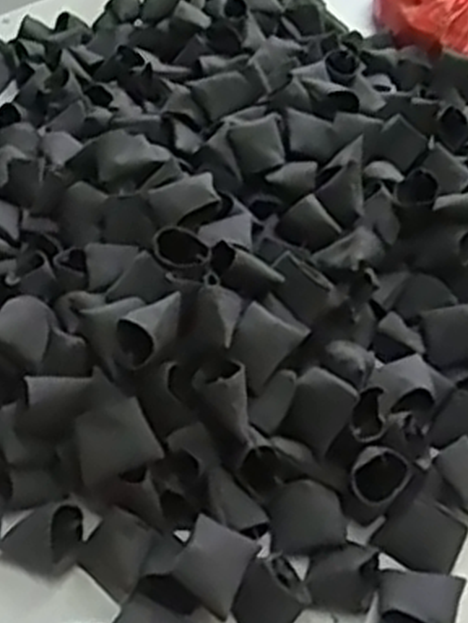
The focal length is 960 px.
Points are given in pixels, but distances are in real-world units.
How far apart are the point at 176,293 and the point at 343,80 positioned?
0.285 m

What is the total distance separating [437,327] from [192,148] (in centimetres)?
21.0

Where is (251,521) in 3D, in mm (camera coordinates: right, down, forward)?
(9, 112, 540)

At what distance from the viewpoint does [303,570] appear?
0.547 m

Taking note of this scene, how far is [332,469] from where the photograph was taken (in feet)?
1.868

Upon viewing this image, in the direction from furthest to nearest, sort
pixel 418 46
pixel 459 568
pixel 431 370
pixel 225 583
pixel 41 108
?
pixel 418 46, pixel 41 108, pixel 431 370, pixel 459 568, pixel 225 583

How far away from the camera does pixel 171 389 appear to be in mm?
549

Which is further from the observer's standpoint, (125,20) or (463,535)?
(125,20)

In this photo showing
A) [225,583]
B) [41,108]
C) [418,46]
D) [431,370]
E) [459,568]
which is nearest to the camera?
[225,583]

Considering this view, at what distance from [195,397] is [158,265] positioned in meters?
0.087

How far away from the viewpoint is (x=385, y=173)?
71.5 cm

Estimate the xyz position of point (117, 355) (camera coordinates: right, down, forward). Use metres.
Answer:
(-0.067, 0.024, 0.551)

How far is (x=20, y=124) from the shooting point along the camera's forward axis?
0.800 m

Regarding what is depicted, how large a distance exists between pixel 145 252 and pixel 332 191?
14.7 centimetres

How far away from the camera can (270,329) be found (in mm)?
568

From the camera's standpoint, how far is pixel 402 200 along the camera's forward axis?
2.260ft

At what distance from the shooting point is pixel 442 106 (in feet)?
2.667

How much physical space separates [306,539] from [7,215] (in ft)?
1.018

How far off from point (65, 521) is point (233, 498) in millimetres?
92

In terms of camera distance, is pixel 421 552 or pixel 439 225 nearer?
pixel 421 552

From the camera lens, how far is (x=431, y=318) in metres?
0.646

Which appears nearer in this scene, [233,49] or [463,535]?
[463,535]

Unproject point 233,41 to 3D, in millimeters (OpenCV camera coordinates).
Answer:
(0, -240, 832)
